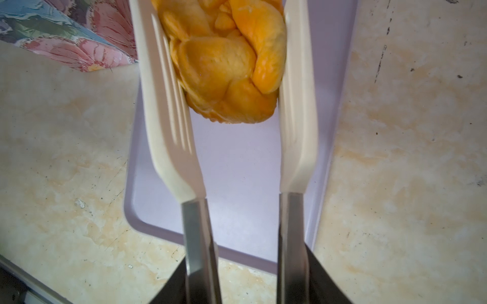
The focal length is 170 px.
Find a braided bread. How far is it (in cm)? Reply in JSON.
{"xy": [227, 36], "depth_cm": 8.5}
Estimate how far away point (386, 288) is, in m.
0.204
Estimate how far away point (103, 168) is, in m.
0.270
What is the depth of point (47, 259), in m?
0.292
